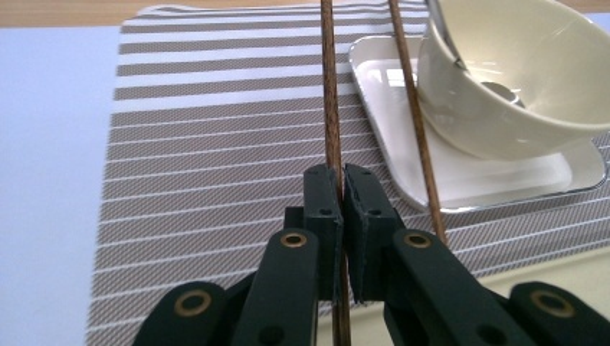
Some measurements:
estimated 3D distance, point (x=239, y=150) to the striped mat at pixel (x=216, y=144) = 15 millimeters
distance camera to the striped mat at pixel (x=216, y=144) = 197 millimeters
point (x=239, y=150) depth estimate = 197 millimeters
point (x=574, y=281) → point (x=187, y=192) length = 224 millimeters
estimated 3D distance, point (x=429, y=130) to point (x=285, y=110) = 102 millimeters
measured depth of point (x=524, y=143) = 164 millimeters
